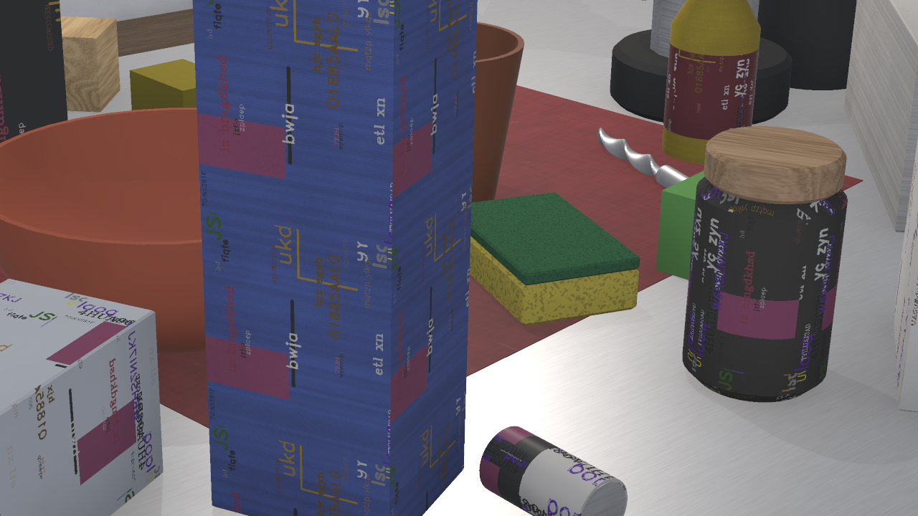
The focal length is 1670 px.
camera-to-battery at x=548, y=478 distance (cm)	59
range to the surface at x=419, y=27 (cm)	52
the sponge at x=549, y=260 distance from the battery at x=548, y=478 (cm)	19
the sponge at x=549, y=260 depth (from camera) (cm)	76
